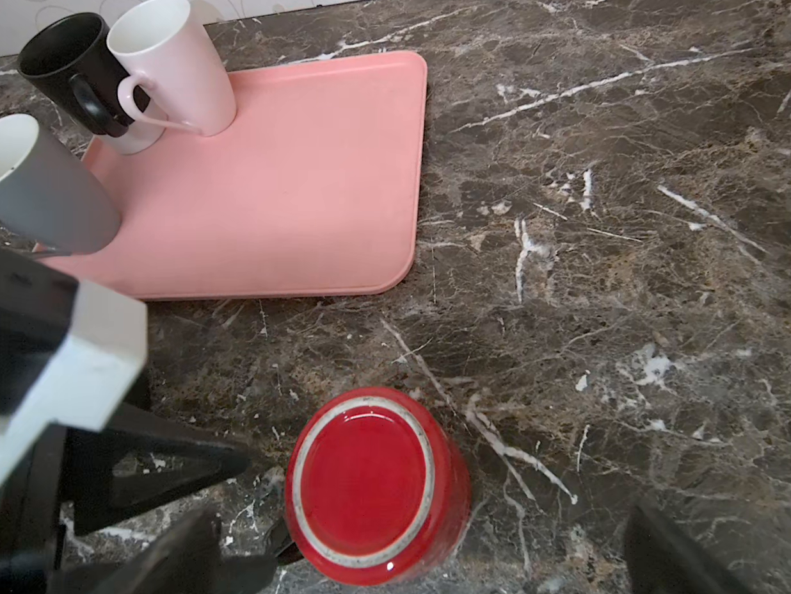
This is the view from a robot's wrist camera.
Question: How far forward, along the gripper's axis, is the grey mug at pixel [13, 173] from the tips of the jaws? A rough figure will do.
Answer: 26 centimetres

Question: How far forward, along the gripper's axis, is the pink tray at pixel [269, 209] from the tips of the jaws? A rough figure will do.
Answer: 32 centimetres

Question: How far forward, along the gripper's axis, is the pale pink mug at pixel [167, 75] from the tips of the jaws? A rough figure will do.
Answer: 36 centimetres

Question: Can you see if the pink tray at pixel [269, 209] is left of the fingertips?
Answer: yes

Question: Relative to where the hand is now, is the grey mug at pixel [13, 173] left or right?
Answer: left

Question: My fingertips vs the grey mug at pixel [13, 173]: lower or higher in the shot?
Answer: lower

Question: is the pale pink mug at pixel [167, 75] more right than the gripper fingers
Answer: no

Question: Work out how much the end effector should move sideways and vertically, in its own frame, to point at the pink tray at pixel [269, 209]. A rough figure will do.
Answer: left 14 centimetres and down 3 centimetres

